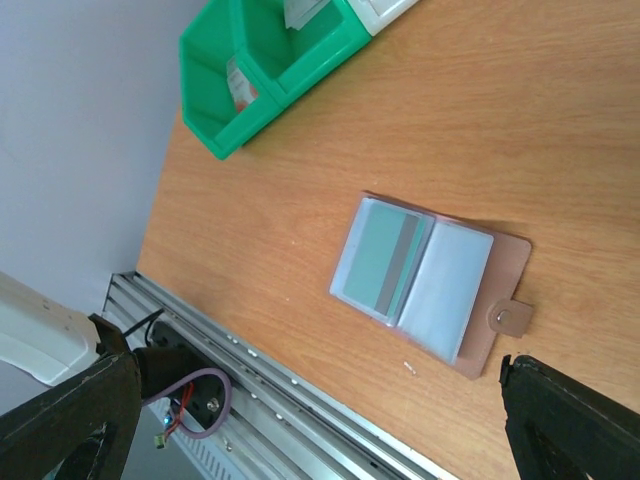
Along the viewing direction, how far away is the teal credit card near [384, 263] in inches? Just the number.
13.0
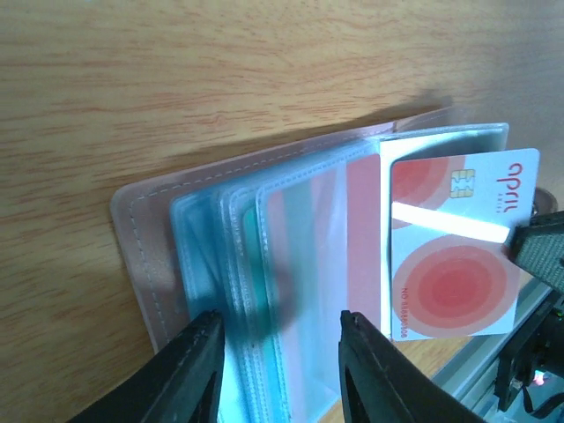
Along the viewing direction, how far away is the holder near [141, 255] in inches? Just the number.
3.4
